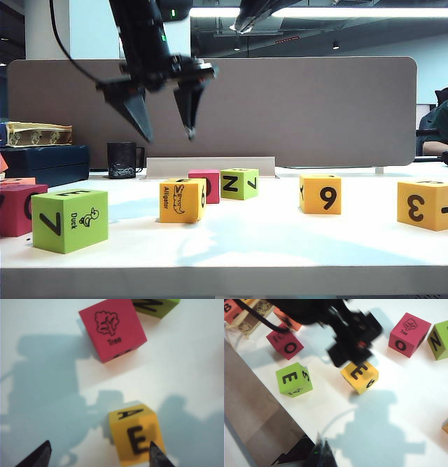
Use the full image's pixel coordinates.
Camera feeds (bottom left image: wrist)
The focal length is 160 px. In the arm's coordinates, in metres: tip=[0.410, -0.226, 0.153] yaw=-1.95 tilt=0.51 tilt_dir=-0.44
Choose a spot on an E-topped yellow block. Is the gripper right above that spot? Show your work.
E-topped yellow block: pixel (137, 437)
Where the gripper would land: (104, 411)
Offset right in the picture ≈ 0.035 m
Offset up in the picture ≈ -0.017 m
Picture right, in the arm's axes = (cos(yaw), sin(yaw)) = (cos(-1.95), sin(-1.95)) = (-0.370, -0.929)
Picture up, in the arm's axes = (-sin(yaw), cos(yaw)) = (0.929, -0.370)
Move = offset right × picture right + offset up × picture up = 0.035 × (-0.370, -0.929) + (-0.017) × (0.929, -0.370) = (-0.029, -0.026) m
Target = tip + move = (0.410, -0.226) + (-0.029, -0.026) = (0.381, -0.252) m
Length of the move = √((-0.029)² + (-0.026)²) = 0.039 m
Lined up (within 0.02 m)? 0.039 ≥ 0.02, so no
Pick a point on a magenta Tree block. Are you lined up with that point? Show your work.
Magenta Tree block: pixel (112, 329)
Where the gripper would land: (104, 411)
Offset right in the picture ≈ 0.006 m
Offset up in the picture ≈ 0.090 m
Picture right, in the arm's axes = (cos(yaw), sin(yaw)) = (cos(-1.95), sin(-1.95)) = (-0.370, -0.929)
Picture up, in the arm's axes = (-sin(yaw), cos(yaw)) = (0.929, -0.370)
Move = offset right × picture right + offset up × picture up = 0.006 × (-0.370, -0.929) + 0.090 × (0.929, -0.370) = (0.081, -0.039) m
Target = tip + move = (0.410, -0.226) + (0.081, -0.039) = (0.491, -0.265) m
Length of the move = √(0.081² + (-0.039)²) = 0.090 m
Lined up (within 0.02 m)? 0.090 ≥ 0.02, so no
